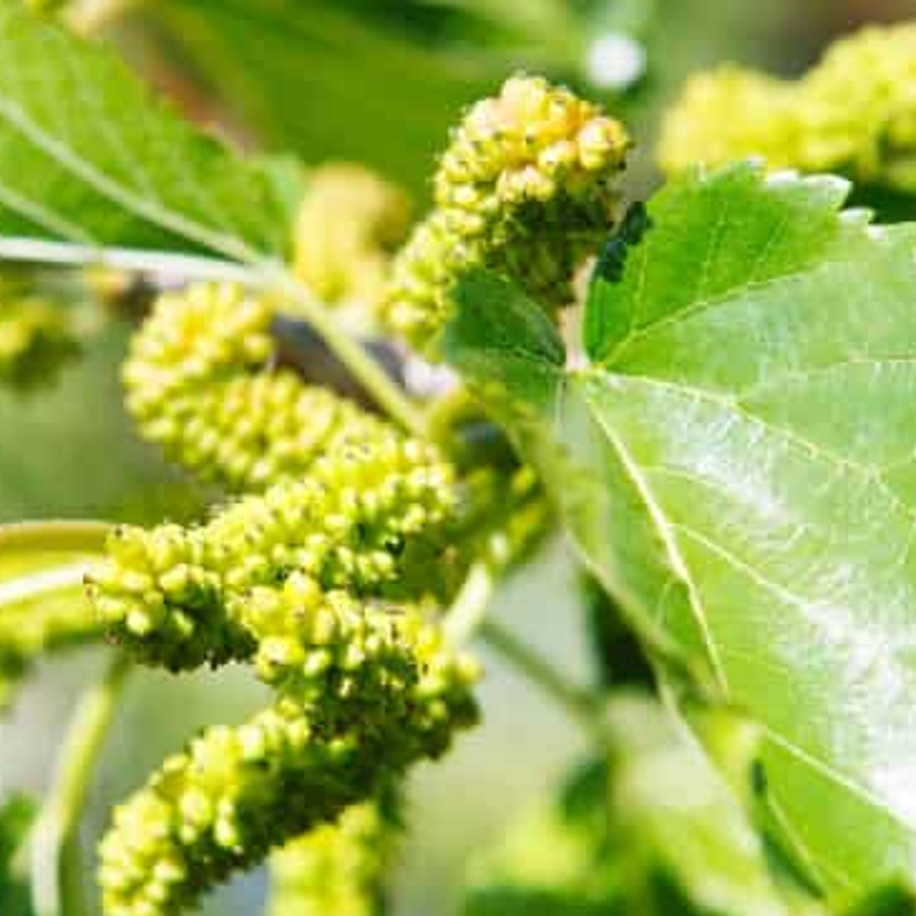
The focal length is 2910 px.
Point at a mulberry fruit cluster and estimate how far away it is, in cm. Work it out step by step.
Location: (275, 602)
Edges: (260, 861), (270, 315)
Size in pixels = √((270 - 260)² + (861 - 315)²) = 546 px
Real size ≈ 3.1 cm
Depth = focal length · real size / size in pixels = 2910 · 3.1 / 546 = 16.5 cm
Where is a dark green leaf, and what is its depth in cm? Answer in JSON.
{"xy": [859, 600], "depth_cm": 15.7}
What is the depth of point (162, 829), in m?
0.171
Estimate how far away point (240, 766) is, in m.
0.167
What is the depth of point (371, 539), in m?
0.169
